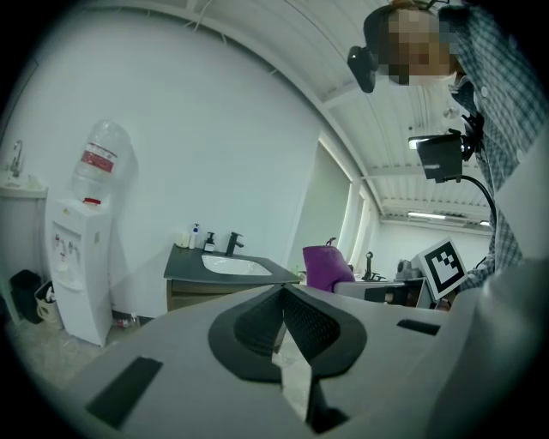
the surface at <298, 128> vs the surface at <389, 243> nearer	the surface at <298, 128>
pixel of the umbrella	no umbrella in view
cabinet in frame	yep
